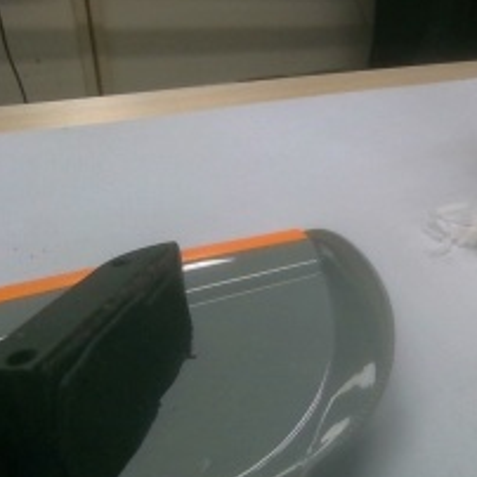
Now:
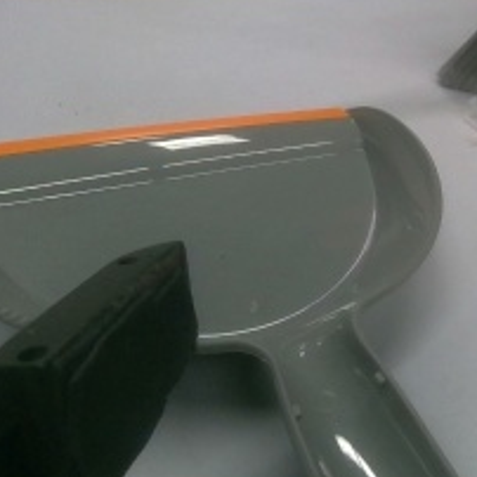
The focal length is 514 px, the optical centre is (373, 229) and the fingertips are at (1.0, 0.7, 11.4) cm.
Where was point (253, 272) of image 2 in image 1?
[206, 424]
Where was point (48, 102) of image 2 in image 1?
[3, 247]
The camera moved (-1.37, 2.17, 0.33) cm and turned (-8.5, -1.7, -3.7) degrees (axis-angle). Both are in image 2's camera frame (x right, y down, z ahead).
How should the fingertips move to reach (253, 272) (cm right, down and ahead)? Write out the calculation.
In image 1: (206, 424)
Lens distortion: small
With the camera's turn undone = (206, 424) rotated by (8.5, 1.7, 3.7) degrees = (220, 330)
Disparity in y = 330 - 272 = 58 px
Pixels from centre = 330 - 229 = 101 px
Depth = (focal length · move down - pixels from centre · move ahead) / disparity = (514 · 2.17 - 101 · 0.33) / 58 = (1115.38 - 33.33) / 58 = 1082.05 / 58 = 18.7 cm
Right of the camera = (x - centre x) · depth / focal length = (253 - 373) · 18.7 / 514 = -4.4 cm
Down from the camera = (y - centre y) · depth / focal length = (272 - 229) · 18.7 / 514 = 1.6 cm
From the fingertips = (right, down, depth) - fingertips = (-4.4, 1.6, 18.7) - (1.0, 0.7, 11.4) = (-5.4, 0.9, 7.3) cm
If I closed now, would that point be between the fingertips? no
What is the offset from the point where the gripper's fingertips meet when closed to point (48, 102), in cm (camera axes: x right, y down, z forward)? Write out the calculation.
In image 1: (3, 247)
Lens distortion: small
With the camera's turn undone = (3, 247) rotated by (8.5, 1.7, 3.7) degrees = (24, 148)
Disparity in y = 148 - 102 = 46 px
Pixels from centre = 148 - 229 = -81 px
Depth = (focal length · move down - pixels from centre · move ahead) / disparity = (514 · 2.17 - (-81) · 0.33) / 46 = (1115.38 - (-26.73)) / 46 = 1142.11 / 46 = 24.8 cm
Right of the camera ≈ -15.9 cm
Down from the camera ≈ -6.2 cm
From the fingertips = (right, down, depth) - fingertips = (-15.9, -6.2, 24.8) - (1.0, 0.7, 11.4) = (-16.9, -6.9, 13.4) cm
If I closed now, would that point be between the fingertips? no
